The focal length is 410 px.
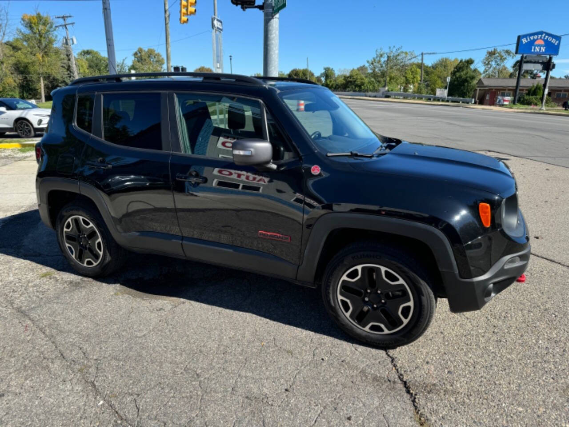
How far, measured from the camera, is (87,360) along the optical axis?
2.79 m

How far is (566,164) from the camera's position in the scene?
378 inches

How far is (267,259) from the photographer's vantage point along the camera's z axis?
10.1 ft

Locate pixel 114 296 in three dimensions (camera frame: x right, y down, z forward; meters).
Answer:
(-1.53, 0.74, 3.67)

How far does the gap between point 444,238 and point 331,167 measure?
854 millimetres

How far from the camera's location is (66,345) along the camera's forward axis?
2965mm

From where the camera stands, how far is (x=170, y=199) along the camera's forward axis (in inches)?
131

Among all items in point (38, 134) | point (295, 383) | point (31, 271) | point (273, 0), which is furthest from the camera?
point (38, 134)

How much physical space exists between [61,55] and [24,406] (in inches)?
2602

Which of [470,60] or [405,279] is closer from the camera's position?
[405,279]

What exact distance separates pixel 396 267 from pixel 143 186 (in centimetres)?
211

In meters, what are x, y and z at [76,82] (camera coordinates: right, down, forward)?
(-1.98, -1.24, 3.91)

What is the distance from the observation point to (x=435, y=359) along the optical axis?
9.19 feet

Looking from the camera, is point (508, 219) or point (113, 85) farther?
point (113, 85)

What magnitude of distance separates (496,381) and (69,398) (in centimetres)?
262

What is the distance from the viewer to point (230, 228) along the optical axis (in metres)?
3.16

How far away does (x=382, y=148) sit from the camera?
351 cm

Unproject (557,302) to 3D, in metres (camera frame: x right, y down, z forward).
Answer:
(2.30, 0.75, 3.47)

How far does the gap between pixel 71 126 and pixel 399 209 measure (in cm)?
306

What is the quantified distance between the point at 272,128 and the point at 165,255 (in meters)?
1.51

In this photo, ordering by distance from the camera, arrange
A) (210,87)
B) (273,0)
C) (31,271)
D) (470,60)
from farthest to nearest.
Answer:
(470,60) > (273,0) > (31,271) > (210,87)

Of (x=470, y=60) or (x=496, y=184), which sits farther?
(x=470, y=60)

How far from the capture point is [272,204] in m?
2.93
